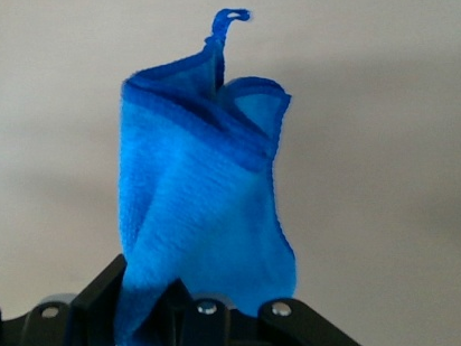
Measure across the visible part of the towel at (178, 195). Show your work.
Real span ≈ 4.9 cm
Opposite edges: (119, 195), (273, 195)
Span in pixels = 273 − 119 = 154 px
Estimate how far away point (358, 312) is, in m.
0.374
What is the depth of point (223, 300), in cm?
11.1
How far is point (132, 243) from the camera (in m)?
0.129
